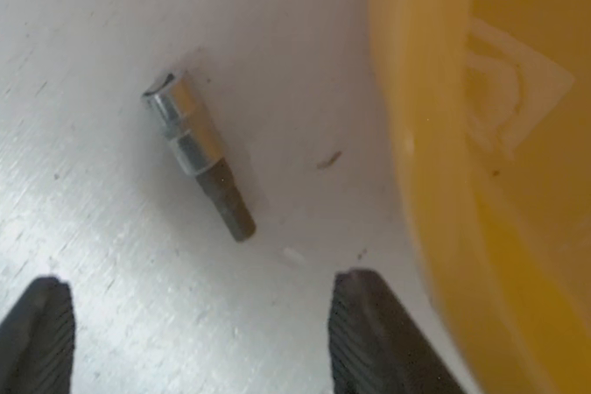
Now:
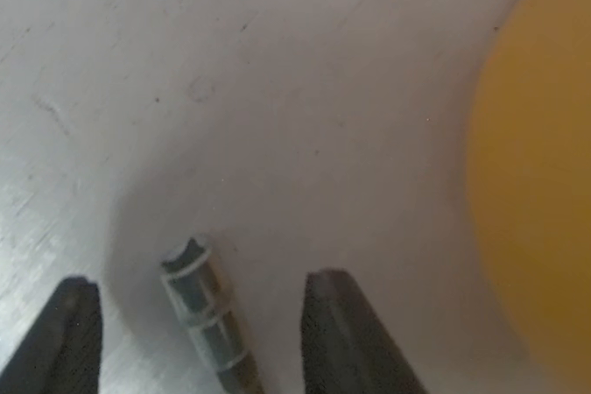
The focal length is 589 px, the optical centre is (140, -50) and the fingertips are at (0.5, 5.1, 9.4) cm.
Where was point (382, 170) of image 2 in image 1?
[331, 0]
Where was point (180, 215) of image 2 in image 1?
[159, 55]
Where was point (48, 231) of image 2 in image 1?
[47, 80]
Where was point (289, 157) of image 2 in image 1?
out of view
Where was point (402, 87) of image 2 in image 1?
out of view
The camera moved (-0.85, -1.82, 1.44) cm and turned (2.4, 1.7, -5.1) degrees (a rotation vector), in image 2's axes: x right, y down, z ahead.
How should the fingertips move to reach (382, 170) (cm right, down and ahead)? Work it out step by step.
Same point in image 1: (331, 0)
Lens distortion: small, but non-square pixels can throw off triangulation
Depth by eye ~ 10.1 cm
Right of the camera ~ 4.1 cm
Down from the camera ~ 3.5 cm
From the fingertips = (right, down, depth) - fingertips = (4.1, 3.5, 10.1) - (0.5, 5.1, 9.4) = (3.6, -1.6, 0.7) cm
Between the fingers? maybe
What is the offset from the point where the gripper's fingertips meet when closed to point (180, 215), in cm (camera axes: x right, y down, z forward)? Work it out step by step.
Same point in image 1: (159, 55)
Lens distortion: small
Without the rotation = (159, 55) rotated by (-2.4, -1.7, 5.1) degrees = (131, 81)
Shift in y = 81 - 215 = -134 px
Pixels from centre = 81 - (-50) = 131 px
Depth = (focal length * move down - pixels from centre * move ahead) / shift = (589 * (-1.82) - 131 * 1.44) / (-134) = (-1071.98 - 188.64) / (-134) = -1260.62 / (-134) = 9.4 cm
Right of the camera ~ 0.6 cm
Down from the camera ~ 3.9 cm
From the fingertips = (right, down, depth) - fingertips = (0.6, 3.9, 9.4) - (0.5, 5.1, 9.4) = (0.1, -1.2, 0.0) cm
Between the fingers? maybe
